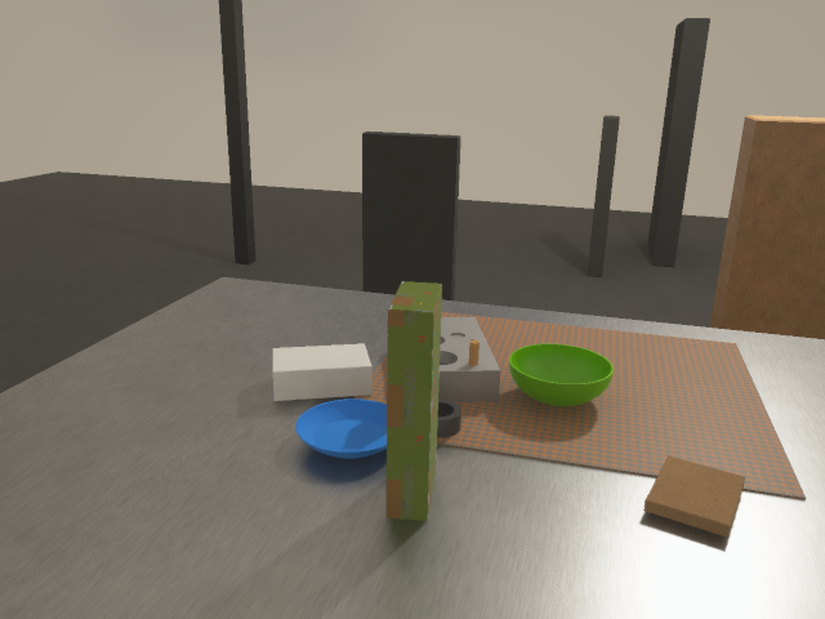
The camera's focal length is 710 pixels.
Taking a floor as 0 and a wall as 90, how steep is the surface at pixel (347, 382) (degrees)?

90°.

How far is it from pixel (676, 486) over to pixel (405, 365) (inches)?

10.3 inches.

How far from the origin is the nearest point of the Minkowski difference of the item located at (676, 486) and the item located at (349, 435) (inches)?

8.6 inches.

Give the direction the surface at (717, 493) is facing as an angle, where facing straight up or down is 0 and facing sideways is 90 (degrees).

0°.

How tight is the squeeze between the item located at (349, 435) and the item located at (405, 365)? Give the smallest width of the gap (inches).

0.6 inches.

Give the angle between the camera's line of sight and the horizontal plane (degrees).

19°.

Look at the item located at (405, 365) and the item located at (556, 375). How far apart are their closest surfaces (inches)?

5.9 inches.

